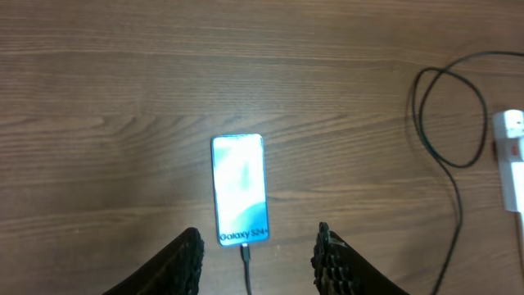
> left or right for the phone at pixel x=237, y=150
Left
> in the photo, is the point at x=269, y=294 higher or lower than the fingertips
Lower
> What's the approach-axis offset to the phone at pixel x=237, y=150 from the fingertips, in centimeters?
28cm
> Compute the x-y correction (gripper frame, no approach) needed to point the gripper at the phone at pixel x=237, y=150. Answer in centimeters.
Left 4cm; down 10cm
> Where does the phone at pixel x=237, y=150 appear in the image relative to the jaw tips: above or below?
Above
